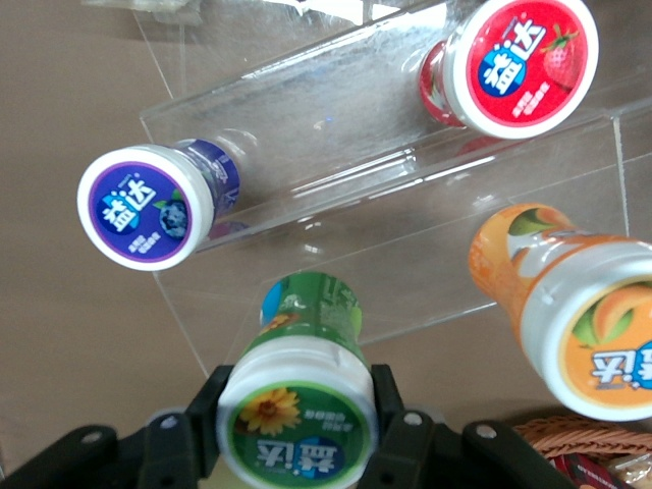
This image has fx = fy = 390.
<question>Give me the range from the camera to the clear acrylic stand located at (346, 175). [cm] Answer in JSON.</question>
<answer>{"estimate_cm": 32.5}</answer>
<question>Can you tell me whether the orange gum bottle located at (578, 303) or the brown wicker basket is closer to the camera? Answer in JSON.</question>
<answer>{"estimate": "orange gum bottle"}</answer>
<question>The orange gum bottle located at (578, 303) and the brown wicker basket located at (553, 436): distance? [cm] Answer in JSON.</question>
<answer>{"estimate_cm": 30.1}</answer>
